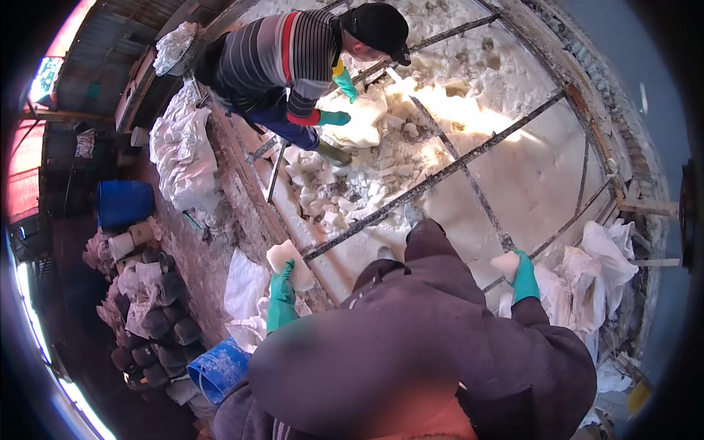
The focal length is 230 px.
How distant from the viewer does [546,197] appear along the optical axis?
1.10m

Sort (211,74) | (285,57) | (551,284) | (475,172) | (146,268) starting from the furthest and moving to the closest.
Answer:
1. (146,268)
2. (475,172)
3. (551,284)
4. (211,74)
5. (285,57)

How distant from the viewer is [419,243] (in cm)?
69.7

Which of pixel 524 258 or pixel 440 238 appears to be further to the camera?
pixel 440 238

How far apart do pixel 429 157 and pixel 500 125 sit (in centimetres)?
54.9

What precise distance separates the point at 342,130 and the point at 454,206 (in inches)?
31.96

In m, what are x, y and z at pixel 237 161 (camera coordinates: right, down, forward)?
(-0.868, -0.420, 1.508)

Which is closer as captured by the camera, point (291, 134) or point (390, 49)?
point (390, 49)

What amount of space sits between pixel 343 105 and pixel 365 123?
169 mm

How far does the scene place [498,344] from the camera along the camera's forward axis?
0.16m

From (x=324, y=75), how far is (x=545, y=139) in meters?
1.49

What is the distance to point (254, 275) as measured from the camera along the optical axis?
1.78 meters

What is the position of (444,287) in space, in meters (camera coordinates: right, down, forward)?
(0.158, 0.120, 0.354)

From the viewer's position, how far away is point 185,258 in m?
2.12

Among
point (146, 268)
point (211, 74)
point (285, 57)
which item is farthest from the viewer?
point (146, 268)

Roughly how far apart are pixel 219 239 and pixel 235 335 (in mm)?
982

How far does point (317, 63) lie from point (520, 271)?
86.1 centimetres

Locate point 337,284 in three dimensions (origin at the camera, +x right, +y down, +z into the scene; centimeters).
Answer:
(-10.3, 44.9, 147.4)

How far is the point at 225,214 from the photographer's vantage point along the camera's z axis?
1867mm

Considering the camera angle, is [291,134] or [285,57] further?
[291,134]

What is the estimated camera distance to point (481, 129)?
1.18 m

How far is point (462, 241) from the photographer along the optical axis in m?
1.27

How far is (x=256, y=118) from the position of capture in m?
0.82
